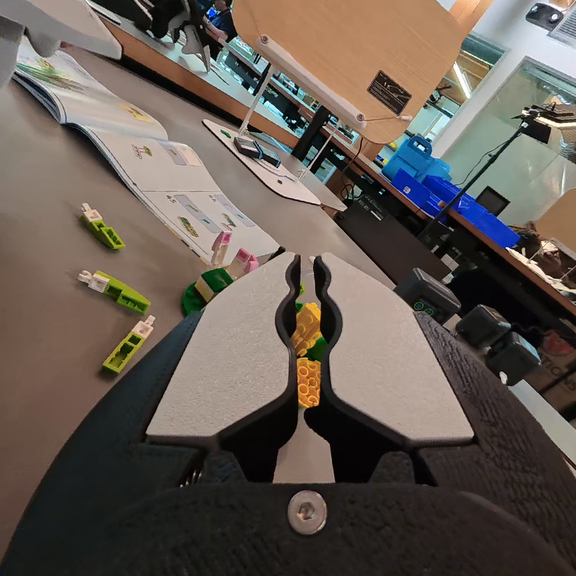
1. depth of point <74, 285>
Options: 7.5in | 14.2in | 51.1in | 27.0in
7.5in
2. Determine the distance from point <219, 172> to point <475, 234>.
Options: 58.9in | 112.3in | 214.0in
58.9in
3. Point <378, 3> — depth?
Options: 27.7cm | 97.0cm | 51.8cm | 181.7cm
51.8cm
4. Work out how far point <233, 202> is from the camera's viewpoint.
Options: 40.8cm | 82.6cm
40.8cm
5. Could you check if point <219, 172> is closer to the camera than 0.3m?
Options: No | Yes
No
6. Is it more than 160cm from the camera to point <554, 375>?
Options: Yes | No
Yes
